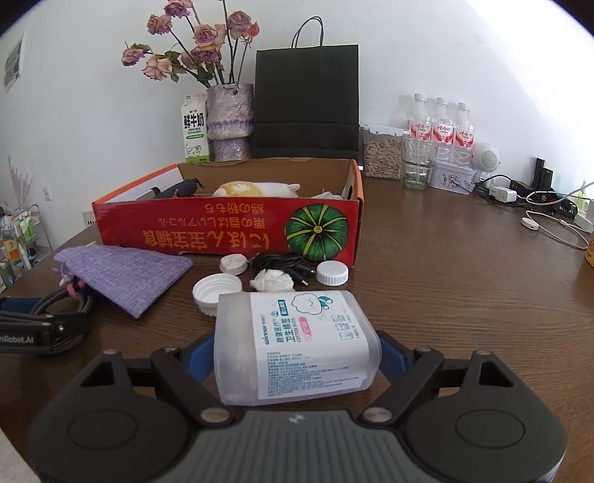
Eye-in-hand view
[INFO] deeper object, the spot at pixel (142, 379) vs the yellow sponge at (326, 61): no yellow sponge in this image
